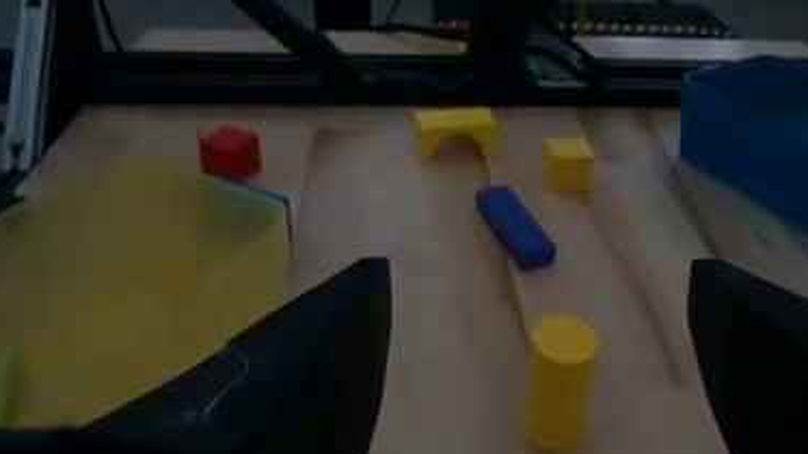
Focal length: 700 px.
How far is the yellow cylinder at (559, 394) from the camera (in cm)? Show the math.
Physical size: about 6.3 cm
Endpoints: (554, 447), (567, 316)
Size in the image = sqrt((567 - 554)^2 + (447 - 316)^2) = 132 px
Distance from the camera = focal length * physical size / size in the image = 700 * 6.3 / 132 = 33.4 cm
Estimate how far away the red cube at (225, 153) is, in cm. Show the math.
Physical size: about 4.0 cm
Endpoints: (202, 153), (260, 153)
Size in the image = 260 - 202 = 58 px
Distance from the camera = focal length * physical size / size in the image = 700 * 4.0 / 58 = 48.3 cm
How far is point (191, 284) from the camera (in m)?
0.396
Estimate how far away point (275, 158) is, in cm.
54.1
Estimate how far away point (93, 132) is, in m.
0.553
